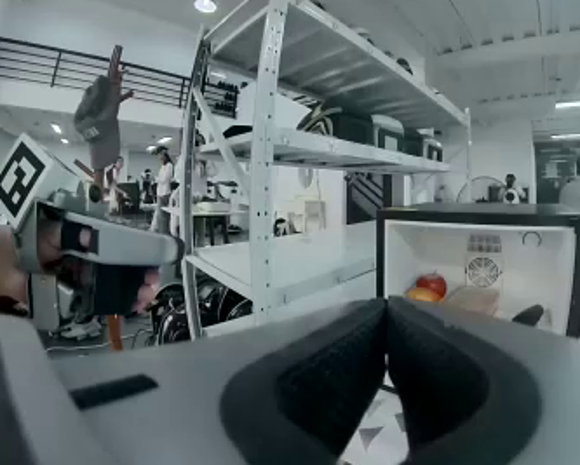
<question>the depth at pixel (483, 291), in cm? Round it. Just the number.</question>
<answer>54</answer>
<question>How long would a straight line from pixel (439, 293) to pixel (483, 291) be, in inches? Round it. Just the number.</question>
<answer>4</answer>
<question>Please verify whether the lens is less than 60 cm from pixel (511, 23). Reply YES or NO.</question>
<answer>NO.</answer>
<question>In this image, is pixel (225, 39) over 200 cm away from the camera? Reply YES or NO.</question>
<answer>NO.</answer>
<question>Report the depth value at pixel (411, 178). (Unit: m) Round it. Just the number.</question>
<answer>2.21</answer>
